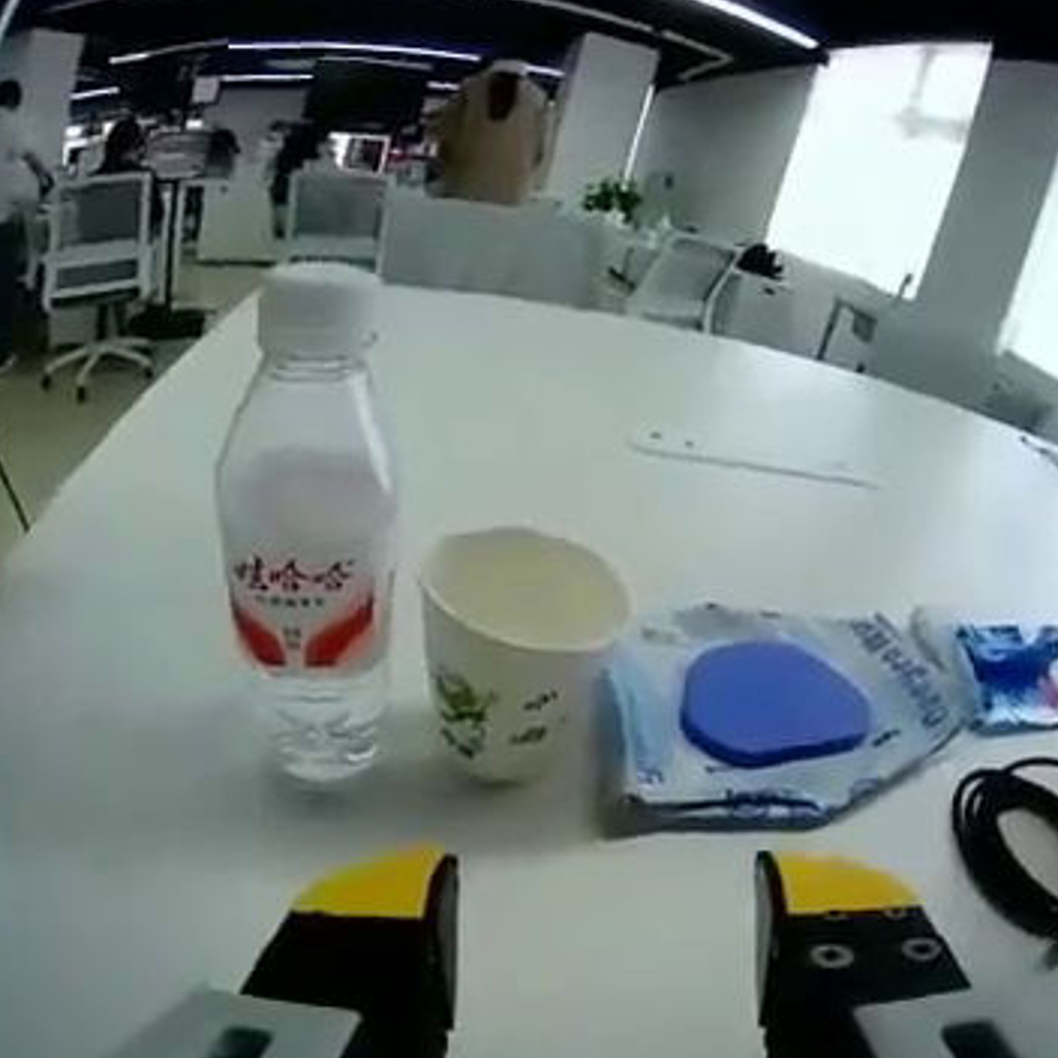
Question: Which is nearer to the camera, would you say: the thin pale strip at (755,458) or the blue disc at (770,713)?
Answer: blue disc

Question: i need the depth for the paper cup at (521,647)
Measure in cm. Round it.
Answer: 19

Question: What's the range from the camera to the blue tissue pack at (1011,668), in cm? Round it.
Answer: 37

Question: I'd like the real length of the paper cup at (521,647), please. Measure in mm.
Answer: 97

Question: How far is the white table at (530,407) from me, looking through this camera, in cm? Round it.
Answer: 58

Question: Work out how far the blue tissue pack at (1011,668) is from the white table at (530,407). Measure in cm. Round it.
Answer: 46

